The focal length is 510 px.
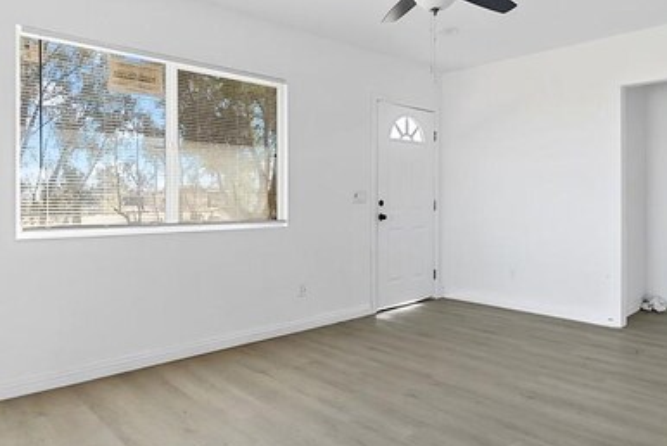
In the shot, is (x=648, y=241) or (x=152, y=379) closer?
(x=152, y=379)

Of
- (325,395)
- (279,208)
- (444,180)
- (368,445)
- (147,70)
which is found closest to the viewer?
(368,445)

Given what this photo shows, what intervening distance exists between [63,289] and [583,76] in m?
4.50

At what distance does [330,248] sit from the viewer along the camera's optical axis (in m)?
4.76

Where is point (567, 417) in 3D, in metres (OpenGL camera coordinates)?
(1.25, -1.03, -2.69)

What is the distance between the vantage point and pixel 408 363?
3.63 m

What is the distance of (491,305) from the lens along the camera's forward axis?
536 centimetres

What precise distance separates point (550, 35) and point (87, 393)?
4.41 m

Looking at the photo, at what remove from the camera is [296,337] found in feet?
14.3

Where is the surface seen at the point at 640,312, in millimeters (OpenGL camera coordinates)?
(3015, -873, -4810)

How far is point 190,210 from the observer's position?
4.02 metres

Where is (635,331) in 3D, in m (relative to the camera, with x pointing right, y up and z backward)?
(2.59, -0.92, -4.21)

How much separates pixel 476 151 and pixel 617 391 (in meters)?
3.06

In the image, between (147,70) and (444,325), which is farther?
(444,325)

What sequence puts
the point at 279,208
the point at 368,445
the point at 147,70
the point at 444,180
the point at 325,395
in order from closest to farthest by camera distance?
the point at 368,445, the point at 325,395, the point at 147,70, the point at 279,208, the point at 444,180

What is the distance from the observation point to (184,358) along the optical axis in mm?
3905

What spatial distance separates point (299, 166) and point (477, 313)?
2276mm

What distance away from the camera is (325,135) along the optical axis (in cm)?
465

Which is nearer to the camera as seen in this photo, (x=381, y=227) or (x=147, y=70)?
(x=147, y=70)

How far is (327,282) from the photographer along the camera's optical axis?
187 inches

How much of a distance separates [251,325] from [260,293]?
0.86 feet

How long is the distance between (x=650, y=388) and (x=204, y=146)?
3489 millimetres

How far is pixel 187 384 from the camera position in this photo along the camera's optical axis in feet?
11.2
